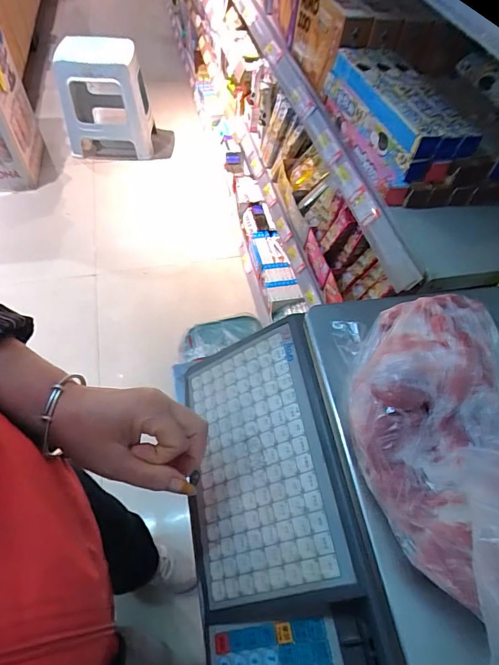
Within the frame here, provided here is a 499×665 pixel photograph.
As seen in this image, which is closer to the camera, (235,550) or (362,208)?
(235,550)

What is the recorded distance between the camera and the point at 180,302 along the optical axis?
170.3 cm

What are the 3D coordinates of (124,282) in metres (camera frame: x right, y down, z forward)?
(-0.517, -0.207, 1.663)

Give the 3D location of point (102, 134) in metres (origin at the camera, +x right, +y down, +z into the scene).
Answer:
(-0.743, -0.999, 2.028)

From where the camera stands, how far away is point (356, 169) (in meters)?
0.721

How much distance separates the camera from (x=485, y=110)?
2.347 ft

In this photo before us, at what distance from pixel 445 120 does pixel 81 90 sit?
79.10 inches

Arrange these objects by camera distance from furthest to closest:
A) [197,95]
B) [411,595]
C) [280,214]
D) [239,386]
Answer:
[197,95]
[280,214]
[239,386]
[411,595]

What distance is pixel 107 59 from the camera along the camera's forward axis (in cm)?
182.5

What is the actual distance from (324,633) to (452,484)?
176 millimetres

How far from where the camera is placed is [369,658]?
315 mm

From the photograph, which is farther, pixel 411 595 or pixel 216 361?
pixel 216 361

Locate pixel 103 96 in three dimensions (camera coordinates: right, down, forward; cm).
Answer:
(-73.3, -118.6, 202.4)

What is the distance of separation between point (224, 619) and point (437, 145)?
669mm

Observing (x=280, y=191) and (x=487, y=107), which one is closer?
(x=487, y=107)

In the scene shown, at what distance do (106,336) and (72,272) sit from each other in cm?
29.7

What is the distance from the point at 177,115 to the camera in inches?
93.09

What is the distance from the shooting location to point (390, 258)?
0.615 meters

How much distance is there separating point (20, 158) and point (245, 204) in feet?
3.516

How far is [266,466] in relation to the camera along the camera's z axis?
39.6 cm

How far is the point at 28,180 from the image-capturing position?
1898mm

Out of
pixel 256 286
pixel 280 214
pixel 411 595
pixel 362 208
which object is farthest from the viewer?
pixel 256 286

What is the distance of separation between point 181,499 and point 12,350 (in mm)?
887
